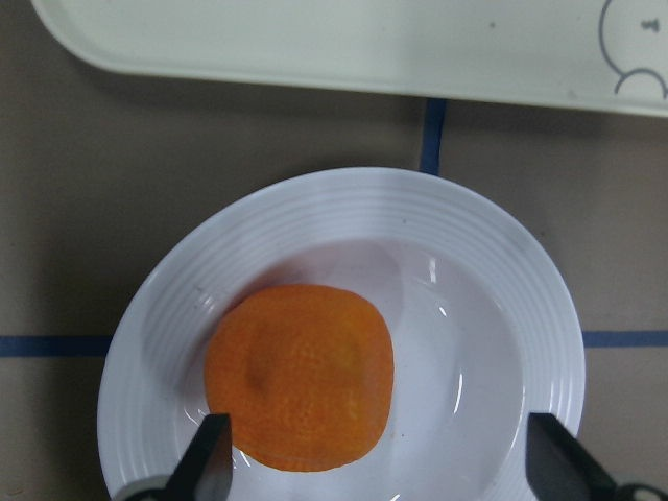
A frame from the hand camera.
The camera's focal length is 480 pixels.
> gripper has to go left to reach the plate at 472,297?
no
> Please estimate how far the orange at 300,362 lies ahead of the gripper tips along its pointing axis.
Approx. 1.4 inches.
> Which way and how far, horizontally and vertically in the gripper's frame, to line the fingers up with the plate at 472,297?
Shift 2.2 inches right and 1.0 inches up.
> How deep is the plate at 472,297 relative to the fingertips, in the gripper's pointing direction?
Close to 3.5 inches.
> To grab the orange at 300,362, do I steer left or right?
Hmm, left.
